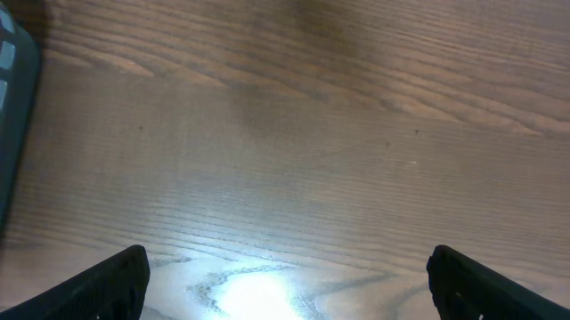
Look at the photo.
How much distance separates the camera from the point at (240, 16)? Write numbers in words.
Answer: Three hundred seven millimetres.
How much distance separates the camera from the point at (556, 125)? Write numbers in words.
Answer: Three hundred forty-nine millimetres.
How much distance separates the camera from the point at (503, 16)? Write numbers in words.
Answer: Three hundred forty-two millimetres.
